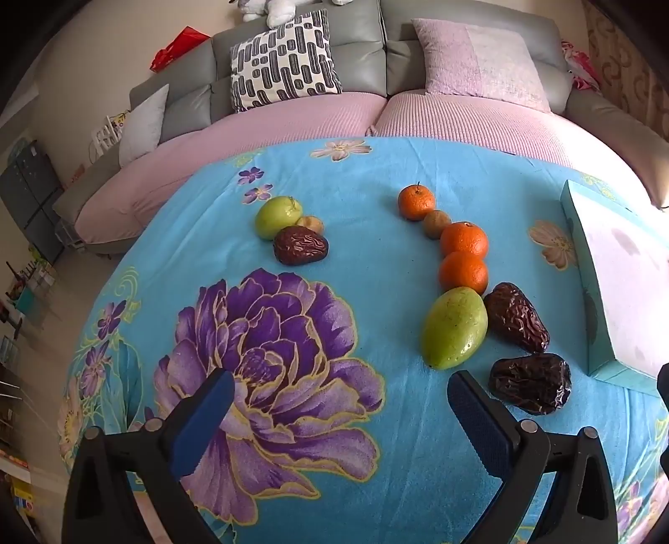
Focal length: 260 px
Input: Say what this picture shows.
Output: The picture shows black robot grippers over a blue floral cloth with assorted fruits on it, in front of a grey sofa.
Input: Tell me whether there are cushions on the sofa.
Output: Yes, there are cushions on the sofa.
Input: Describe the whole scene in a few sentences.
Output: Several fruits, including orange citrus, green fruits, small tan ones and dark brown wrinkled ones, lie on a blue cloth printed with a large purple flower. A box-like object with a teal edge and pale top sits on the right, and black gripper fingers reach in from the bottom. Behind the cloth is a grey sofa with pink covers and assorted cushions.
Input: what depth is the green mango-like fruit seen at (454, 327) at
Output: about 12.9 cm
